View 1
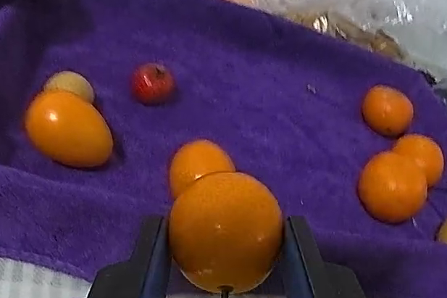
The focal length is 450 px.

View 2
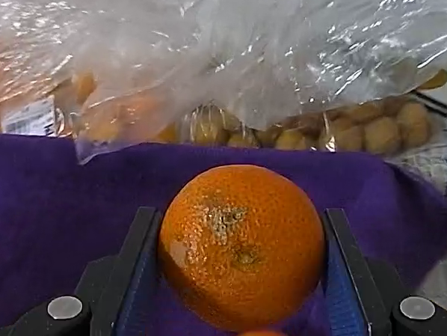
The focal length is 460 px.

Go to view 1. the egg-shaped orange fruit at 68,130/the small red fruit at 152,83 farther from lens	the small red fruit
